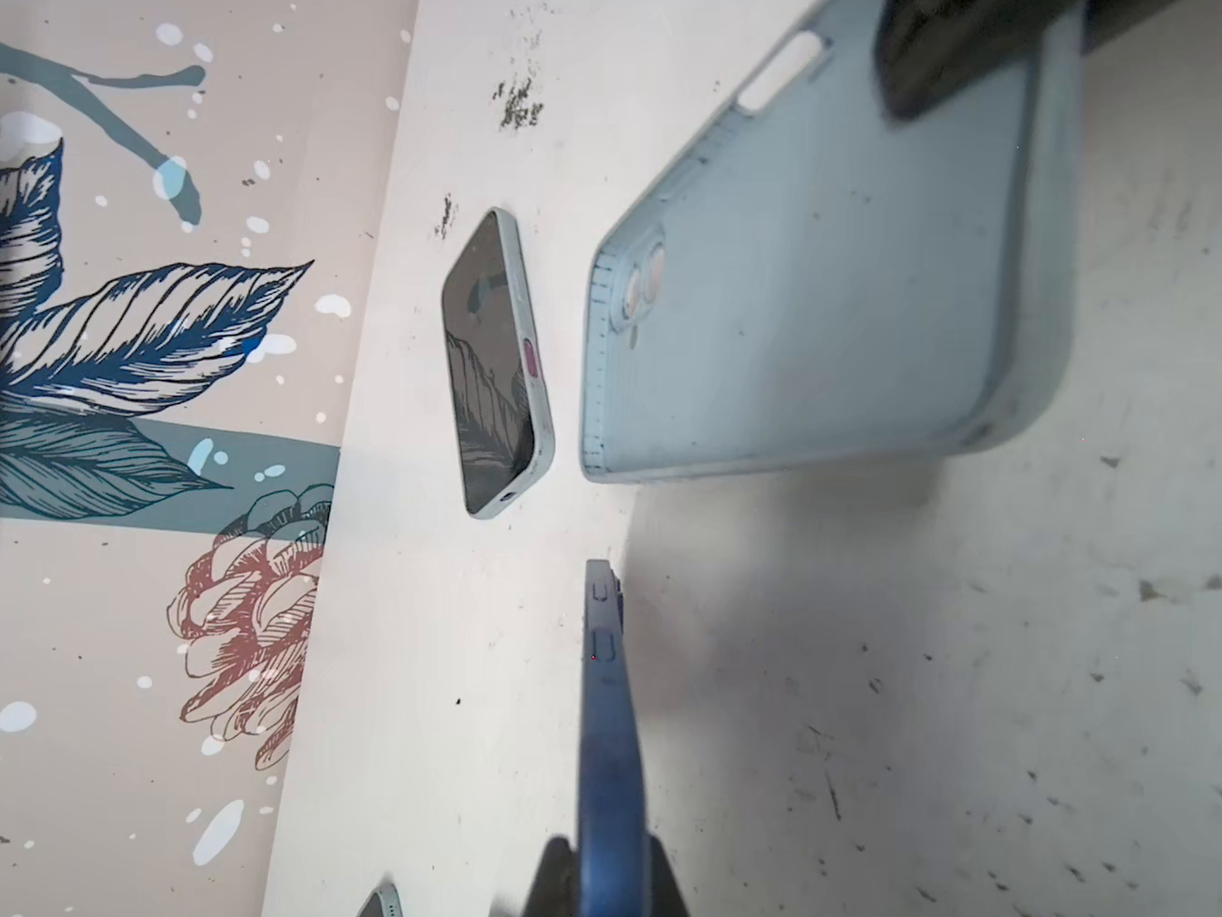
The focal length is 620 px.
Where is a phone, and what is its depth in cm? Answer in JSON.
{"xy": [503, 421], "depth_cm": 30.8}
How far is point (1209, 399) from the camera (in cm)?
11.7
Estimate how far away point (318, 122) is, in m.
0.494
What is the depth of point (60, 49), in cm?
40.5
